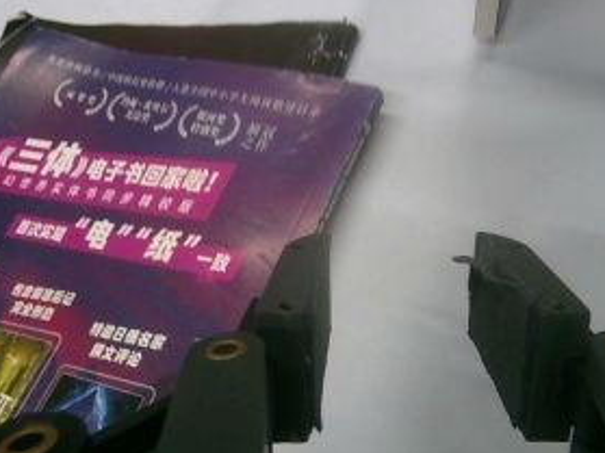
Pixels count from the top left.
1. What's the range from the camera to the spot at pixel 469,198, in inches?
Maybe 5.8 in.
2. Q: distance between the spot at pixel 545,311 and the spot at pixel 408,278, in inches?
My estimate is 3.2 in.
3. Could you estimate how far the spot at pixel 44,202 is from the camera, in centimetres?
I'd estimate 20.5 cm.
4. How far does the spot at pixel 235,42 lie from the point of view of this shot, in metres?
Roughly 0.216 m.
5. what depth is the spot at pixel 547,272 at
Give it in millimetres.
About 76 mm.
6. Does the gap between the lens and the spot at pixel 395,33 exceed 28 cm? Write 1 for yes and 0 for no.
0
